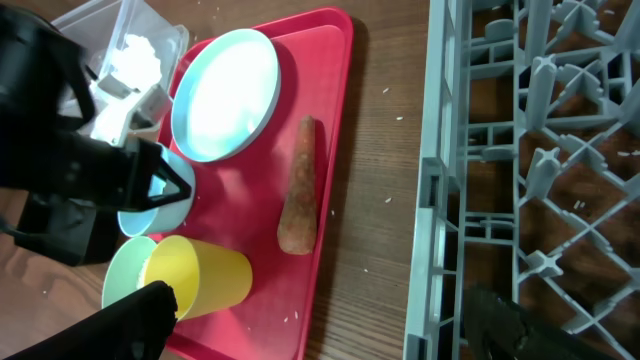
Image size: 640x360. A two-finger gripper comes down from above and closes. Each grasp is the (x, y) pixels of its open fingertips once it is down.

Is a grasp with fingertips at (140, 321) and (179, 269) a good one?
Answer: No

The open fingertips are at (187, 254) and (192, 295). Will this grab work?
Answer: No

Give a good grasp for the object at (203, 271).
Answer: [[193, 322], [203, 227]]

